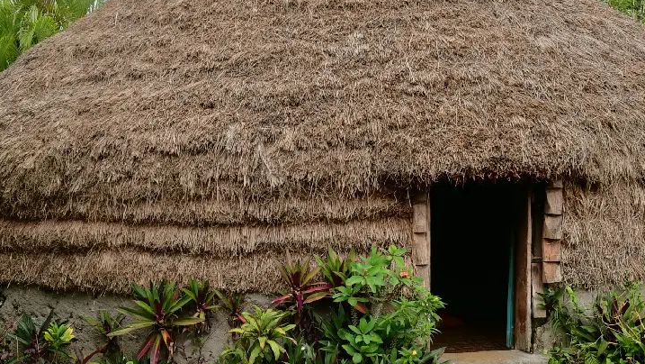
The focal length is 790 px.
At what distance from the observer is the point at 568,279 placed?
6.84 meters

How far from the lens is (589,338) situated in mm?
6939

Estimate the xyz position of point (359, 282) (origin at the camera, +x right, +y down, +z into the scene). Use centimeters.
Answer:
(27, 74, 587)

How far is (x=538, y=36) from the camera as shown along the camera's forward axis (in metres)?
7.33

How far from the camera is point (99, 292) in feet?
21.9

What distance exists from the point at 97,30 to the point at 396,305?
468 centimetres

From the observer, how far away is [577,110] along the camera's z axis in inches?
265

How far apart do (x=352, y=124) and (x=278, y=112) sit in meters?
0.63

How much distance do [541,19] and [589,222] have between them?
2072 mm

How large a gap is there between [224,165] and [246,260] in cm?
79

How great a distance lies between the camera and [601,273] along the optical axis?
6930 mm

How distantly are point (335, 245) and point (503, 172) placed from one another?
4.76ft

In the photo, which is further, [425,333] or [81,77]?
[81,77]

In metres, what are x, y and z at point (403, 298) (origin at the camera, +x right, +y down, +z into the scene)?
(0.63, 0.91, 6.23)

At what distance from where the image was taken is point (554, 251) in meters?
6.78

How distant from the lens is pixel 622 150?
6740 millimetres

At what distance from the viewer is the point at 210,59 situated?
7185 mm

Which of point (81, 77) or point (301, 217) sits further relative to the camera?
point (81, 77)

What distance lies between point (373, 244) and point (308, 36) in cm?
208

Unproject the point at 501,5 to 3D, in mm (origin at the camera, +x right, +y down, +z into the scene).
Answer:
(1712, -1689, 7559)
